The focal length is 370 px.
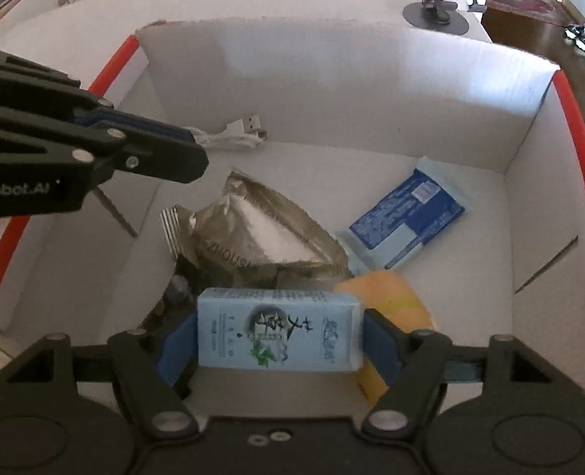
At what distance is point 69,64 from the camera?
396 mm

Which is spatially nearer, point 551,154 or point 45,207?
point 45,207

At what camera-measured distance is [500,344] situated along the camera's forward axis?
0.08 meters

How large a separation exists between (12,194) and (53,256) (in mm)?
105

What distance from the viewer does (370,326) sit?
0.12 metres

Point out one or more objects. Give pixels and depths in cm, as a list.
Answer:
- pale blue carton (277, 328): 12.8 cm
- glossy blue packet (409, 218): 22.8 cm
- crinkly foil pouch (259, 232): 20.4 cm
- box (338, 56): 20.5 cm

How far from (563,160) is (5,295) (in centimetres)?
29.6

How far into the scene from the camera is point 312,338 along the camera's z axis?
128 millimetres

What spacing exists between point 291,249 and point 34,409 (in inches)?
6.48

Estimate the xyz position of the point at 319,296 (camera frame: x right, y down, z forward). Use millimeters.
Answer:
(10, 22, 139)

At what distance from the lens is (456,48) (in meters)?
0.18

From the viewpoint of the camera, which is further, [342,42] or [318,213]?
[318,213]

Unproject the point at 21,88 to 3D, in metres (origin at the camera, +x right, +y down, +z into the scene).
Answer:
(-0.112, -0.061, 0.112)

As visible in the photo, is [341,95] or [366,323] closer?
[366,323]

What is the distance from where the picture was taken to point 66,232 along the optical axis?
18.0cm

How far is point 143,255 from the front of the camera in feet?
0.81

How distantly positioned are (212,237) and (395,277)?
0.335 ft

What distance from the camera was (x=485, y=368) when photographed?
0.07 meters
